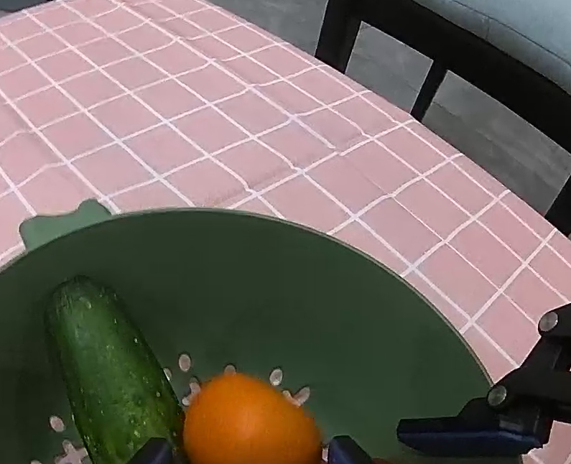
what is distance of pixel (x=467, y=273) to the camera Roughly 31.6 cm
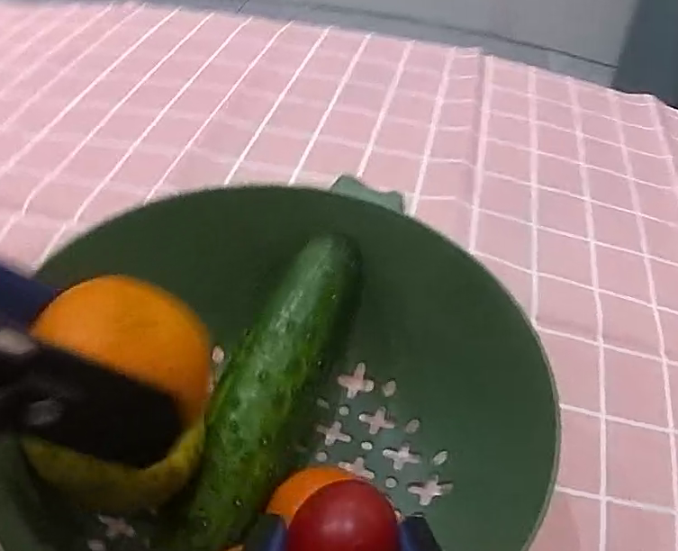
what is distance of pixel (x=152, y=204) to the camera Roughly 26.4 cm
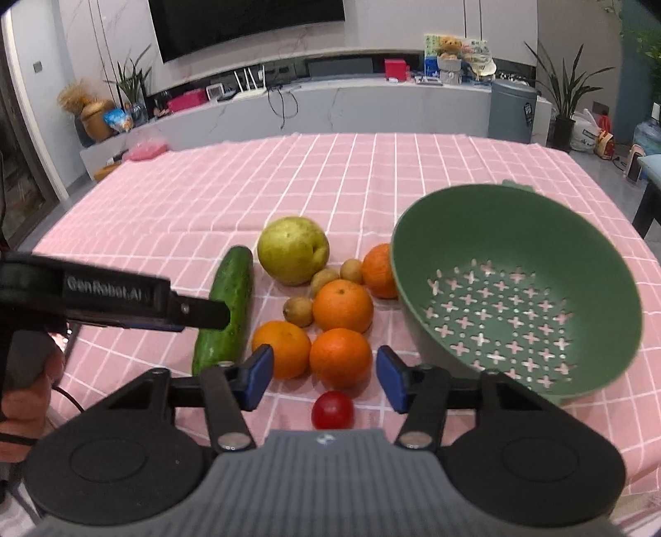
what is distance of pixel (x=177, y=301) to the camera Roughly 14.2 cm
